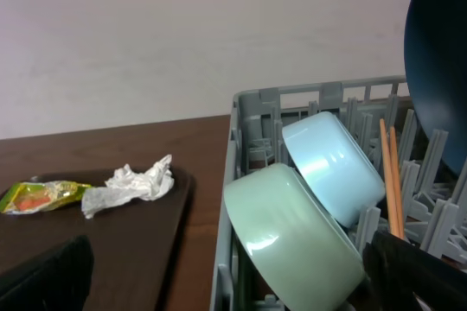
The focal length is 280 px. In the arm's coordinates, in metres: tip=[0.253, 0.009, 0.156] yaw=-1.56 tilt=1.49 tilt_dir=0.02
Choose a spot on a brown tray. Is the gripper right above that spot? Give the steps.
Brown tray: pixel (132, 230)
Where the gripper would land: below the picture
Gap right in the picture ≈ -0.138 m
Gap up in the picture ≈ 0.188 m
Picture right, in the arm's axes = (cos(yaw), sin(yaw)) = (cos(-1.56), sin(-1.56)) = (0.011, -1.000)
Picture up, in the arm's axes = (-sin(yaw), cos(yaw)) = (1.000, 0.011)
Move = gap right · picture right + gap up · picture up = -0.138 · (0.011, -1.000) + 0.188 · (1.000, 0.011) = (0.186, 0.140) m
New position = tip + move = (0.253, 0.009) + (0.186, 0.140) = (0.439, 0.149) m
Length of the move = √(0.186² + 0.140²) = 0.233 m
Lined up (within 0.02 m)? 0.233 ≥ 0.02, so no
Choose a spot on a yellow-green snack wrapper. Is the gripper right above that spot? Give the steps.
Yellow-green snack wrapper: pixel (30, 198)
Where the gripper would land: below the picture
Gap right in the picture ≈ -0.306 m
Gap up in the picture ≈ 0.253 m
Picture right, in the arm's axes = (cos(yaw), sin(yaw)) = (cos(-1.56), sin(-1.56)) = (0.011, -1.000)
Picture up, in the arm's axes = (-sin(yaw), cos(yaw)) = (1.000, 0.011)
Move = gap right · picture right + gap up · picture up = -0.306 · (0.011, -1.000) + 0.253 · (1.000, 0.011) = (0.250, 0.309) m
New position = tip + move = (0.253, 0.009) + (0.250, 0.309) = (0.503, 0.318) m
Length of the move = √(0.250² + 0.309²) = 0.397 m
Lined up (within 0.02 m)? 0.397 ≥ 0.02, so no
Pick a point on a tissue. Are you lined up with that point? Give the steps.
Tissue: pixel (130, 185)
Where the gripper would land: below the picture
Gap right in the picture ≈ -0.154 m
Gap up in the picture ≈ 0.252 m
Picture right, in the arm's axes = (cos(yaw), sin(yaw)) = (cos(-1.56), sin(-1.56)) = (0.011, -1.000)
Picture up, in the arm's axes = (-sin(yaw), cos(yaw)) = (1.000, 0.011)
Move = gap right · picture right + gap up · picture up = -0.154 · (0.011, -1.000) + 0.252 · (1.000, 0.011) = (0.250, 0.157) m
New position = tip + move = (0.253, 0.009) + (0.250, 0.157) = (0.503, 0.166) m
Length of the move = √(0.250² + 0.157²) = 0.295 m
Lined up (within 0.02 m)? 0.295 ≥ 0.02, so no
